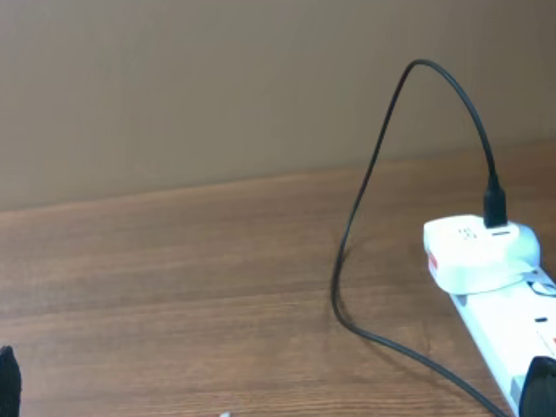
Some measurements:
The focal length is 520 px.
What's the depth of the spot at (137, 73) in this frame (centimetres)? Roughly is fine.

Approximately 58 centimetres

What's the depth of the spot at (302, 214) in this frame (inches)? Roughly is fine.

Approximately 21 inches

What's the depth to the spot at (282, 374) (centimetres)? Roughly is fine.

Approximately 35 centimetres

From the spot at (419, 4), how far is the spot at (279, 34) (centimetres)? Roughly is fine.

Approximately 15 centimetres

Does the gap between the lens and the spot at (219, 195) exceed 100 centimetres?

No

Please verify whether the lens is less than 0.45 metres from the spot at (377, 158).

No

